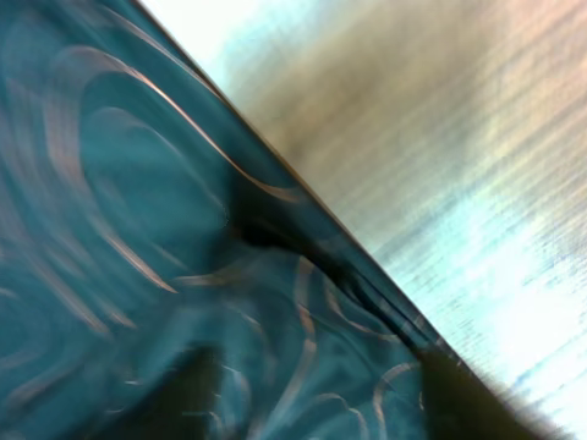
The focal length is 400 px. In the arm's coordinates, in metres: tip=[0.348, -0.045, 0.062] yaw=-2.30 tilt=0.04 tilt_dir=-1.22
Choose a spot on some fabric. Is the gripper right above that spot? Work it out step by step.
Fabric: pixel (143, 262)
Where the gripper would land: (312, 242)
Error right in the picture: about -0.069 m
Error up in the picture: about -0.010 m
Picture right, in the arm's axes = (cos(yaw), sin(yaw)) = (cos(-2.30), sin(-2.30)) = (-0.666, -0.746)
Picture up, in the arm's axes = (-sin(yaw), cos(yaw)) = (0.746, -0.666)
Move = error right * picture right + error up * picture up = -0.069 * (-0.666, -0.746) + (-0.010) * (0.746, -0.666) = (0.038, 0.058) m
Goal = tip + move = (0.348, -0.045) + (0.038, 0.058) = (0.386, 0.013) m
Length of the move = sqrt(0.038^2 + 0.058^2) = 0.069 m
Lined up (within 0.02 m)? 0.069 >= 0.02, so no
